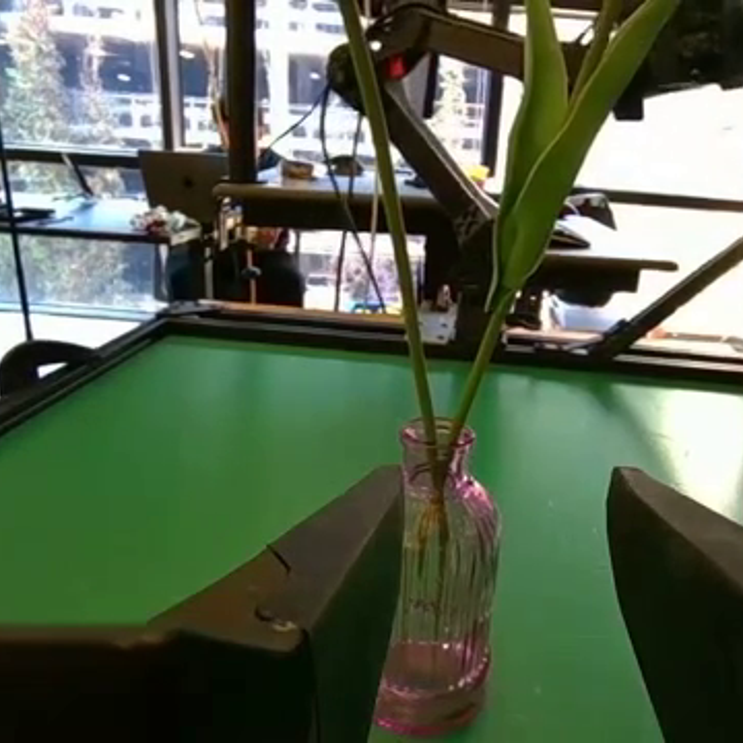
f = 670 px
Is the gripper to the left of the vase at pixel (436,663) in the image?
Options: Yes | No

No

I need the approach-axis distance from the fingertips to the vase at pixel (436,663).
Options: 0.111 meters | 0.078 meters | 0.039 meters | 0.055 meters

0.111 meters

